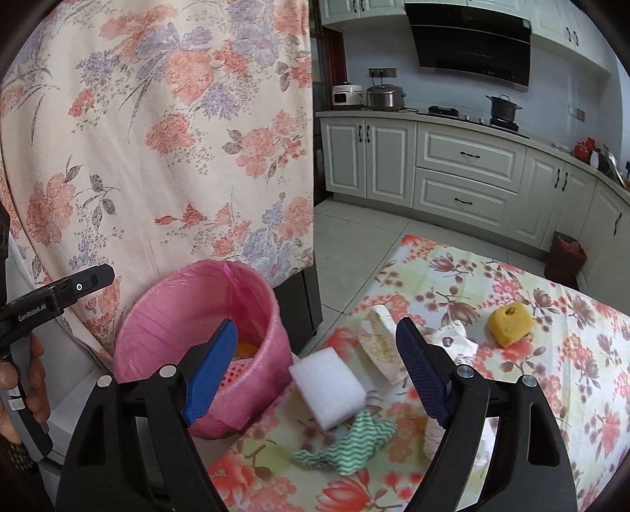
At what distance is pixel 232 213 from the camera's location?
1.555 feet

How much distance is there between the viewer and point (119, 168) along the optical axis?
0.871ft

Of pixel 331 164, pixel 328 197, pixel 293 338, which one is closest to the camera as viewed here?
pixel 293 338

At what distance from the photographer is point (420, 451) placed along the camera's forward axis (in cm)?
17.8

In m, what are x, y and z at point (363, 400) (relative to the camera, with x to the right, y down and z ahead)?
(0.046, 0.138, 0.208)

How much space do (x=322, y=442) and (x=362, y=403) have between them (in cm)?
6.5

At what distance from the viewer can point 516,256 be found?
1.276m

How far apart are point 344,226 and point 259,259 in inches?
49.21

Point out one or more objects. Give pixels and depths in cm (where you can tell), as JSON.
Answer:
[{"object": "white foam block", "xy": [329, 388], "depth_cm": 20.3}, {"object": "dark floor bin", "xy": [567, 256]}, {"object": "green wavy cloth", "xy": [354, 441], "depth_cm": 17.8}, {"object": "tissue", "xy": [453, 334], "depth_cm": 23.7}, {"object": "floral cloth", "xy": [551, 394]}, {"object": "crumpled printed wrapper", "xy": [380, 346], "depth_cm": 26.2}]

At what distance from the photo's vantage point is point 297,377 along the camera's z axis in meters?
0.215

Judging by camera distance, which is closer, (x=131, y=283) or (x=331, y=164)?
(x=131, y=283)

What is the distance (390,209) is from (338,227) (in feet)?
1.449

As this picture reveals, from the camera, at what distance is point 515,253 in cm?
130.4

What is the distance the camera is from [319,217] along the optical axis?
74.80 inches

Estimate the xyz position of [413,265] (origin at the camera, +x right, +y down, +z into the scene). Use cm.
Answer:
(17.5, 1.0, 41.3)

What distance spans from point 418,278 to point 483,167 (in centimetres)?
132.7

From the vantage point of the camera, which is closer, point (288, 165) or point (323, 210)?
point (288, 165)

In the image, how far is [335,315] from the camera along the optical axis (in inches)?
44.00
